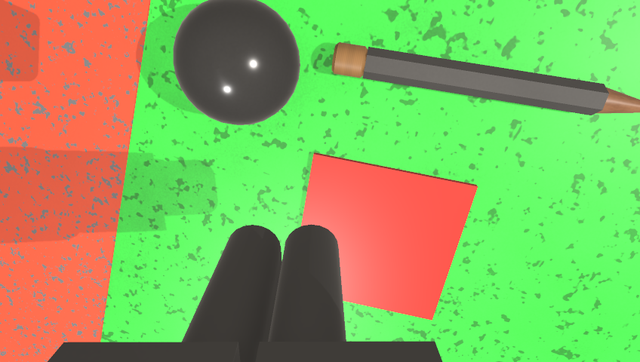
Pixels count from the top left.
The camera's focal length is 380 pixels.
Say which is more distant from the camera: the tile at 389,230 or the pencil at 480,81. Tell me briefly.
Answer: The tile is the farther one.
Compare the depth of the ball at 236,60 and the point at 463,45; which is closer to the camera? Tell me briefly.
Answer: Closer: the ball at 236,60
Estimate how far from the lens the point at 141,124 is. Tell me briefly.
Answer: I'd say 154 millimetres.
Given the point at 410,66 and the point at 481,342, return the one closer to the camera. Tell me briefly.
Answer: Pretty sure it's the point at 410,66.
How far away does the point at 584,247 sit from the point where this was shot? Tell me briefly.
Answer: I'd say 150 millimetres.
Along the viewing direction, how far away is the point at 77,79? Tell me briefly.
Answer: Around 152 millimetres.
